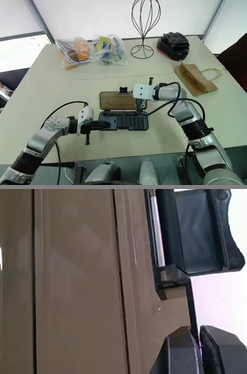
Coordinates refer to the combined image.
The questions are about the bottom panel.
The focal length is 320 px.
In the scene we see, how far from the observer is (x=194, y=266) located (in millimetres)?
106

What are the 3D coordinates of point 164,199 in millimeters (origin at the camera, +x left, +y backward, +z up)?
(-15, -116, 28)

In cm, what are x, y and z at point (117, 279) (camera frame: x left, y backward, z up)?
(0.2, -13.8, 0.1)

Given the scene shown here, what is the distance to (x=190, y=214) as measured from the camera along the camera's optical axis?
0.369 ft

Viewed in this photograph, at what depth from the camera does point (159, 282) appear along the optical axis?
0.365 feet

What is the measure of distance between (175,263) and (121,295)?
36 millimetres

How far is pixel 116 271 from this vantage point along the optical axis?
140 millimetres

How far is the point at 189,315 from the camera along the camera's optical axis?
0.107 meters

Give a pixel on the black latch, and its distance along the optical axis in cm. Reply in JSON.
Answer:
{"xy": [196, 230], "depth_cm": 10.9}

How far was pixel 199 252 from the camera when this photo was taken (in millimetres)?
107

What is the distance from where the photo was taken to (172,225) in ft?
0.365

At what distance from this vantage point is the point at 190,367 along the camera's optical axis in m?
0.069

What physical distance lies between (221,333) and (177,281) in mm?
29
